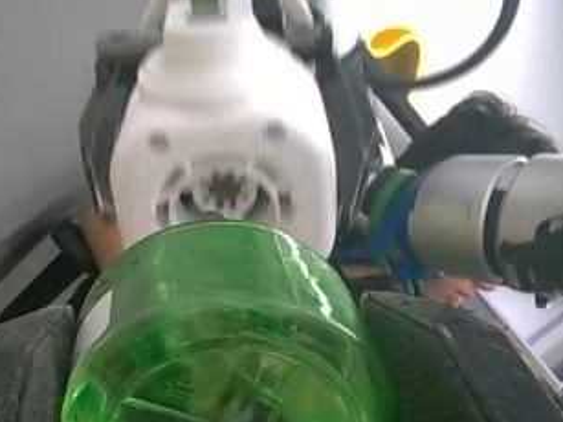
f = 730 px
The spot at pixel column 393, row 206 and the spot at pixel column 444, row 355: which of them is farther from the lens? the spot at pixel column 393, row 206
Say which is more distant from the camera: the spot at pixel column 475, row 248 or the spot at pixel column 209, row 279. the spot at pixel column 475, row 248
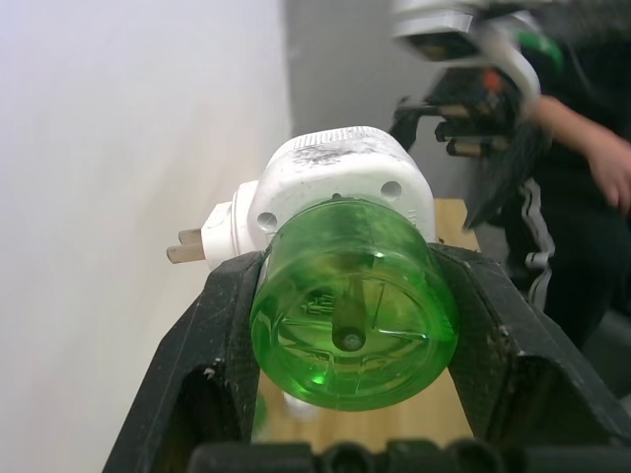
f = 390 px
Say which is more distant from the camera: the spot at pixel column 319, row 234 or the spot at pixel column 412, row 173. the spot at pixel column 412, row 173
